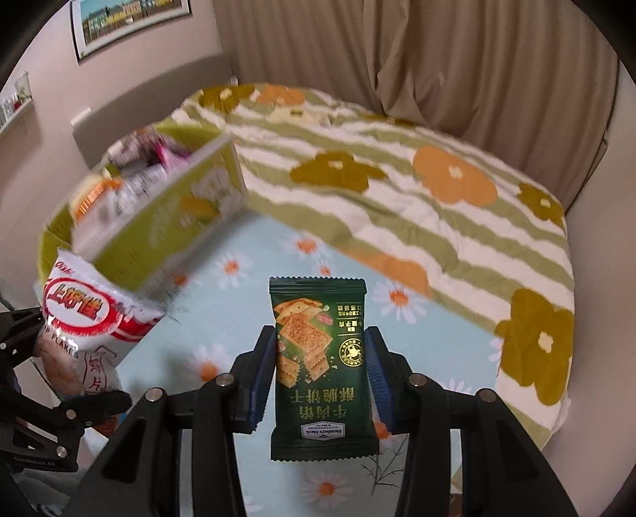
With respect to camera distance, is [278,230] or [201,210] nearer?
[201,210]

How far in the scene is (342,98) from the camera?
105.0 centimetres

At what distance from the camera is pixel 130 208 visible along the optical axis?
0.604 ft

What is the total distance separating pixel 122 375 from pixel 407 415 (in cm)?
32.1

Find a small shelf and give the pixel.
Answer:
(16,114)

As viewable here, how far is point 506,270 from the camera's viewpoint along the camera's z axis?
0.45 m

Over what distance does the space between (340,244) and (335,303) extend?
42.0 centimetres

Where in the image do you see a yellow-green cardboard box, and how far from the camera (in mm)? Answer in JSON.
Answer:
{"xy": [174, 214], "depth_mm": 241}

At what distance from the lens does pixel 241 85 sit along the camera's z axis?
38.63 inches

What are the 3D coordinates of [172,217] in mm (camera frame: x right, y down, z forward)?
(-166, -62, 240)

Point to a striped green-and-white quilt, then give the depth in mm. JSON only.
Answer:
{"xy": [397, 191], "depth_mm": 608}

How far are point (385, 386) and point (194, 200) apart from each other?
0.911 feet

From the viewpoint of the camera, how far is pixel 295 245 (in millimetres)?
312

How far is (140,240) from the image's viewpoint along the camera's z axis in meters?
0.21

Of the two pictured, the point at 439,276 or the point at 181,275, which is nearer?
the point at 181,275

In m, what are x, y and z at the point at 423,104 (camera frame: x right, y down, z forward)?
(0.473, -0.741, 0.826)

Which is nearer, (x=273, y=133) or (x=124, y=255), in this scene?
(x=124, y=255)

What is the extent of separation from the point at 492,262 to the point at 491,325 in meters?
0.17

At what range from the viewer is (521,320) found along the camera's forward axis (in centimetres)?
38.0

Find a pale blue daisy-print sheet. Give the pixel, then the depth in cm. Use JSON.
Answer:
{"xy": [254, 310], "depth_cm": 25.4}

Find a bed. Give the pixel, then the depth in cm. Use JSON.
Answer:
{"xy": [456, 222], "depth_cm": 55.2}

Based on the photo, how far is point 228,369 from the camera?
21.9cm
